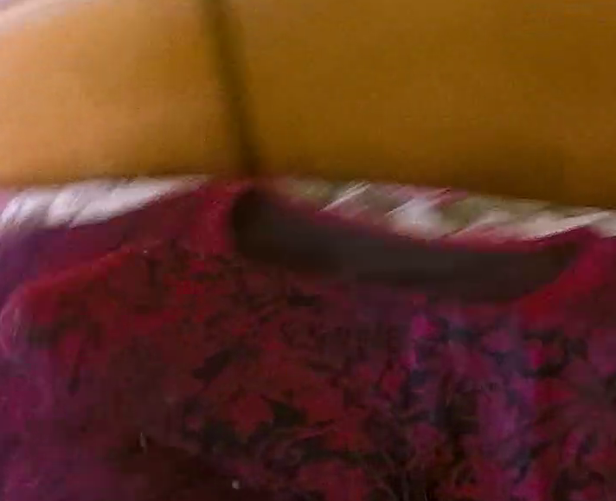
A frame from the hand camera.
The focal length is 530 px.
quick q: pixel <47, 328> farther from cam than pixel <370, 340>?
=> Yes
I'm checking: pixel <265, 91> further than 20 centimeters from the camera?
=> Yes
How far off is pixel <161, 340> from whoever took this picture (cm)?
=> 18.9 centimeters
